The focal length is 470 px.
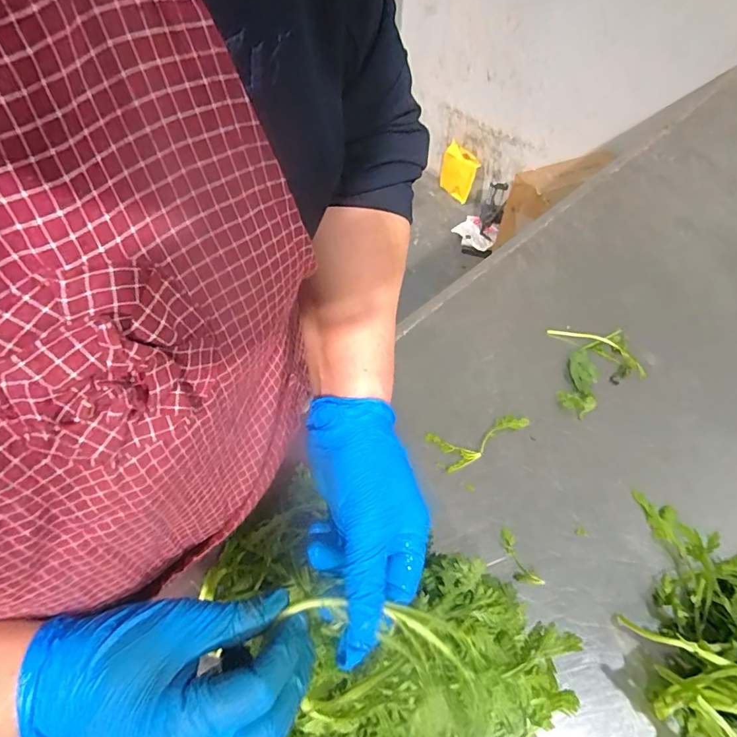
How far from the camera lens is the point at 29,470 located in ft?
0.552

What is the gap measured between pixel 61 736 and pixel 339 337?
0.818 ft

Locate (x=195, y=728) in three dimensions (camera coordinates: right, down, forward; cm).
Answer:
(-7.7, 16.1, 21.5)

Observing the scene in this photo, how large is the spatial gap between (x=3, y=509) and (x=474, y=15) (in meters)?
2.139

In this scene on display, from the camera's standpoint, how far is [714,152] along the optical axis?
0.895 metres

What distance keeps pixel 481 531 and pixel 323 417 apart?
0.248 metres

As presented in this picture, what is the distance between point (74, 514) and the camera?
0.649ft

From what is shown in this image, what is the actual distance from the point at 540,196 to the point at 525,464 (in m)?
1.116

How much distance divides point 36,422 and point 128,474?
1.84 inches

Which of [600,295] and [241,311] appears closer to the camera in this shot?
[241,311]

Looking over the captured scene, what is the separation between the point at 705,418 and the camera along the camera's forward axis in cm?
56.1

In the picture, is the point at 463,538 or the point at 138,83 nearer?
the point at 138,83

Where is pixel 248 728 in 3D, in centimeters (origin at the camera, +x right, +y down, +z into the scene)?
(-5.7, 17.1, 22.7)

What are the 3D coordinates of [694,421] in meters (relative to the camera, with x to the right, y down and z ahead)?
(0.386, 0.063, 0.555)

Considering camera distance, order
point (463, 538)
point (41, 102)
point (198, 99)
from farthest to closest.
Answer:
point (463, 538)
point (198, 99)
point (41, 102)

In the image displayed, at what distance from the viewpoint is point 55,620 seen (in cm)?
24.6

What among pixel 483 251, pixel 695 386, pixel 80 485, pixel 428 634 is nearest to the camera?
pixel 80 485

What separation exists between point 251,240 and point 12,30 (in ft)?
0.286

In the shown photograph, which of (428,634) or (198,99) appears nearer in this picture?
(198,99)

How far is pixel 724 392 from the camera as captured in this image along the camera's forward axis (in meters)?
0.593

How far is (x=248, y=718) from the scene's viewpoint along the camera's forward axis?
0.227 m

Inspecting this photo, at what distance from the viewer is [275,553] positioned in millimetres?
421

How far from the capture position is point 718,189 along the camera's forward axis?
0.835 m
